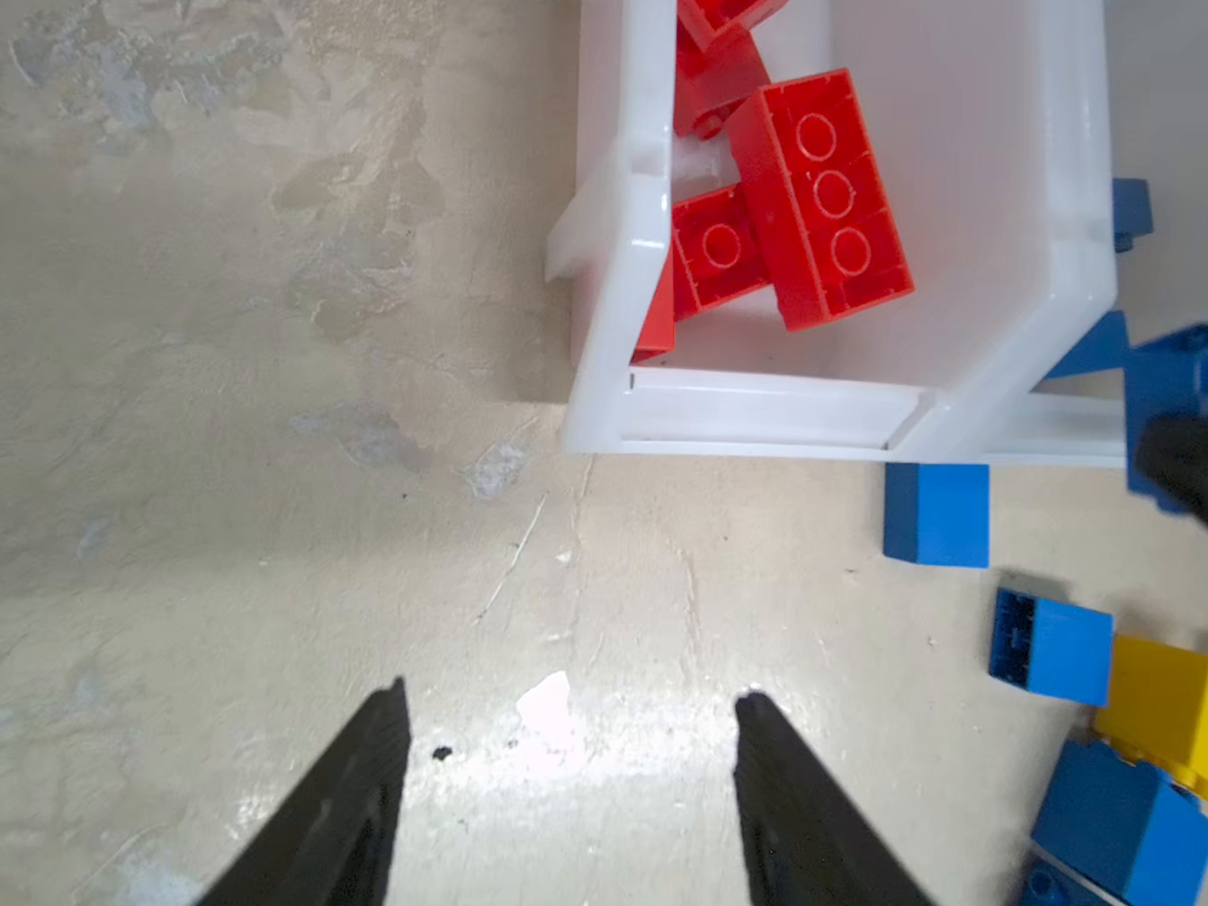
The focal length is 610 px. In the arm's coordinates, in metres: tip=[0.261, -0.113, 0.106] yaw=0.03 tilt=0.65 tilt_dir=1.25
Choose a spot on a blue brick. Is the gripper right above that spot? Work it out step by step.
Blue brick: pixel (1198, 385)
Where the gripper would land: (492, 611)
Offset right in the picture: about 0.166 m
Offset up in the picture: about 0.058 m
Picture right, in the arm's axes = (cos(yaw), sin(yaw)) = (cos(0.03), sin(0.03)) = (1.000, 0.030)
Picture up, in the arm's axes = (-sin(yaw), cos(yaw)) = (-0.030, 1.000)
Move = offset right * picture right + offset up * picture up = 0.166 * (1.000, 0.030) + 0.058 * (-0.030, 1.000) = (0.164, 0.063) m
New position = tip + move = (0.261, -0.113) + (0.164, 0.063) = (0.425, -0.050) m
Length of the move = sqrt(0.164^2 + 0.063^2) = 0.176 m
Lined up (within 0.02 m)? 0.176 >= 0.02, so no
